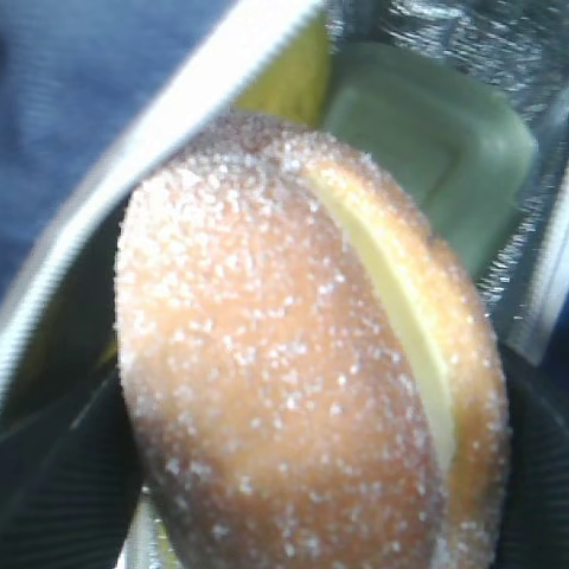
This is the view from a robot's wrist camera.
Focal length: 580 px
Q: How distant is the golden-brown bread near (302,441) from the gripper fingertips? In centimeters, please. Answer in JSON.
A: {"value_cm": 4.5}
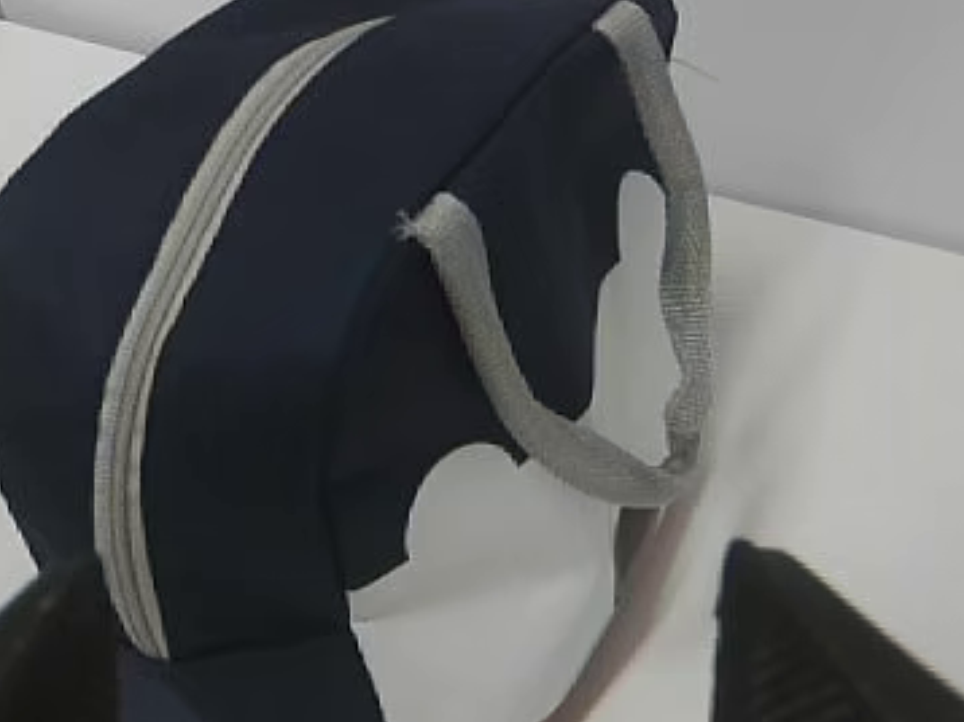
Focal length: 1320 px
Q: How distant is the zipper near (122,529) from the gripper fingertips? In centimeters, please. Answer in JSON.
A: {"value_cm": 22.9}
